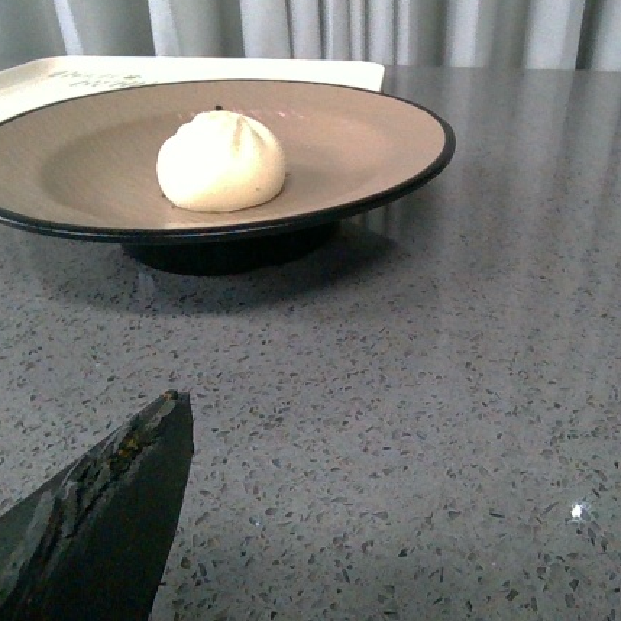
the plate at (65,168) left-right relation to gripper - left
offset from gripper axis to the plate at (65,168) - 15.4 centimeters left; 2.2 centimeters down
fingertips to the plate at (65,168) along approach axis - 19.0 centimeters
